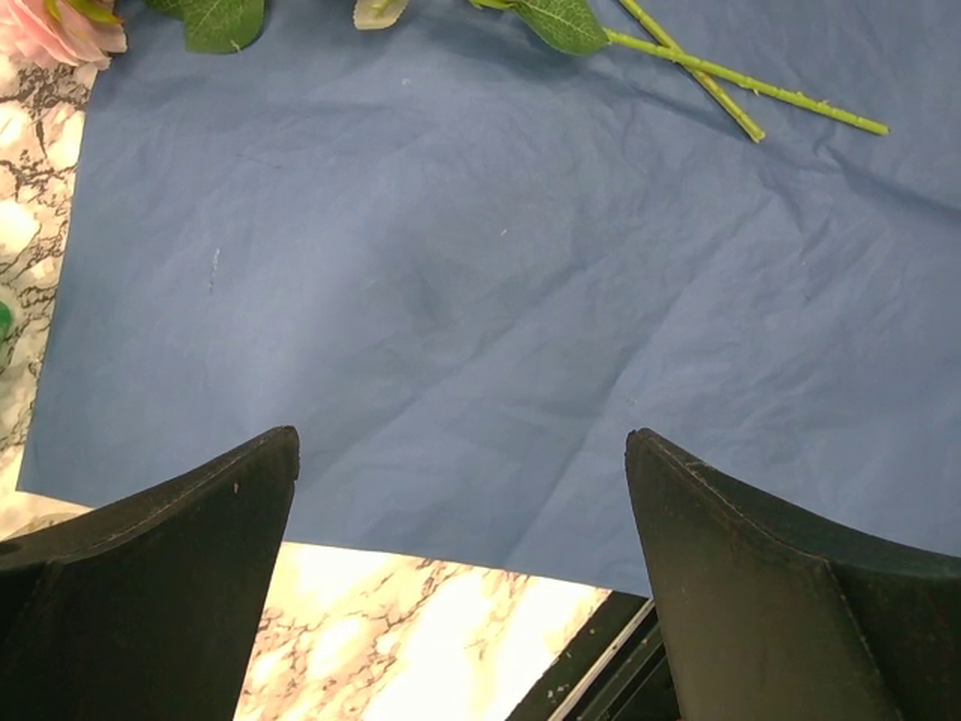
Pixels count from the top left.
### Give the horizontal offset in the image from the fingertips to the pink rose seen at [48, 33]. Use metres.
left by 0.165 m

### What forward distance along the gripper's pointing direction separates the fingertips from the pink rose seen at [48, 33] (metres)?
0.167 m

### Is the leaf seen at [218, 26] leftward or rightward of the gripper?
left

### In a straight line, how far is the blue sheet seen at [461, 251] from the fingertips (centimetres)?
16.9 cm

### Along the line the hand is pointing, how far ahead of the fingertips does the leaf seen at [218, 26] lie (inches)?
7.9 in

